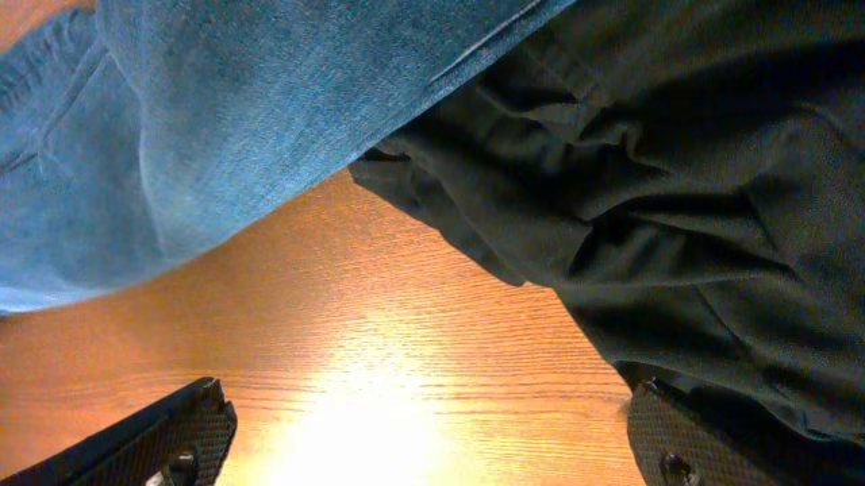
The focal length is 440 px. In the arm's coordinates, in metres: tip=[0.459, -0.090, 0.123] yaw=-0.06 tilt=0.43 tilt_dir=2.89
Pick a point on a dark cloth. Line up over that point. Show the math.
Dark cloth: at (635, 169)
Going straight down, the gripper lands at: (525, 257)
Gap right in the picture ≈ 0.035 m
Gap up in the picture ≈ 0.037 m
Picture right, in the arm's axes = (cos(yaw), sin(yaw)) = (cos(-0.06), sin(-0.06)) = (0.998, -0.060)
Picture up, in the arm's axes = (-sin(yaw), cos(yaw)) = (0.060, 0.998)
Move = gap right × picture right + gap up × picture up = 0.035 × (0.998, -0.060) + 0.037 × (0.060, 0.998) = (0.037, 0.035) m
Target = tip + move = (0.459, -0.090) + (0.037, 0.035) = (0.496, -0.055) m
Length of the move = √(0.037² + 0.035²) = 0.051 m
Already lined up (within 0.02 m)? 0.051 ≥ 0.02, so no
